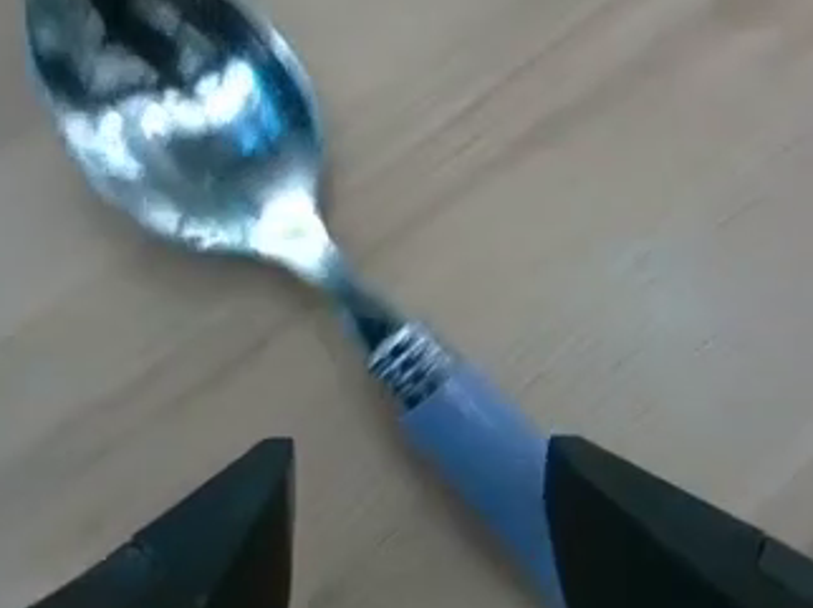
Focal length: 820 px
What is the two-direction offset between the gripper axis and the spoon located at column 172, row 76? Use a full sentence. The alignment correction needed for the spoon located at column 172, row 76 in the end effector's frame is 37 mm left and 50 mm up.
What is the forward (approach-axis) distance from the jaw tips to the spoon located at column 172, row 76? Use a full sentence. Ignoring sideways offset, the spoon located at column 172, row 76 is ahead of the fingertips along the gripper's axis by 29 mm.
